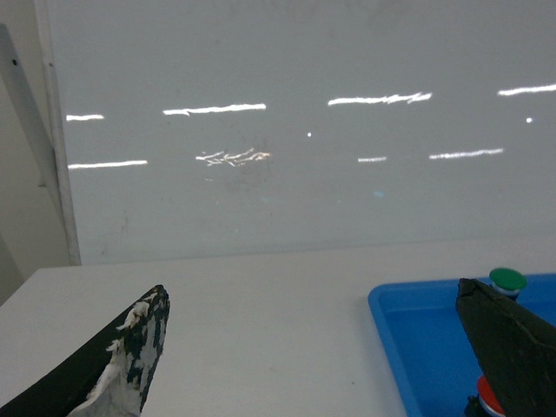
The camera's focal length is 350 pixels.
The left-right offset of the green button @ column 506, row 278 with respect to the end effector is 24.7 cm to the right.
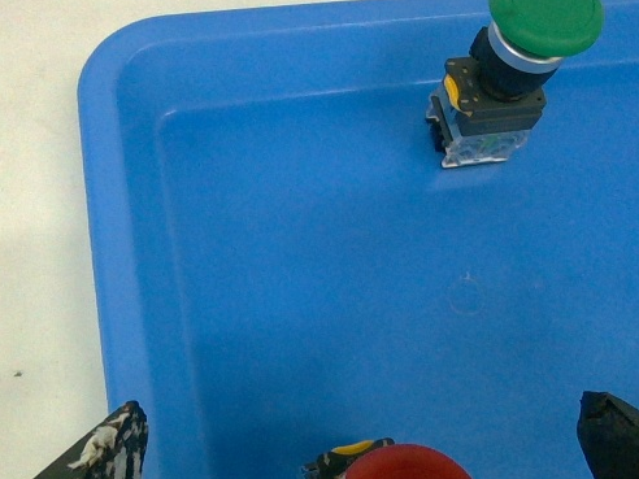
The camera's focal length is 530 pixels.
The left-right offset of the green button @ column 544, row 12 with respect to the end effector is 6.5 cm to the right.
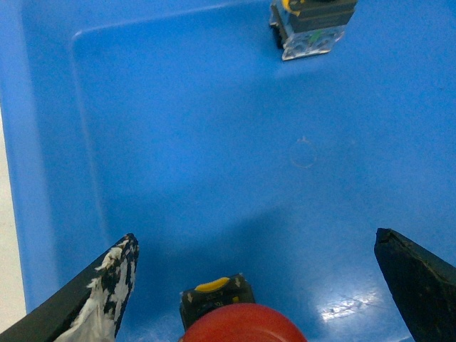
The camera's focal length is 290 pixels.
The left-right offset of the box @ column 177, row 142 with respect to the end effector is 3.8 cm to the left.
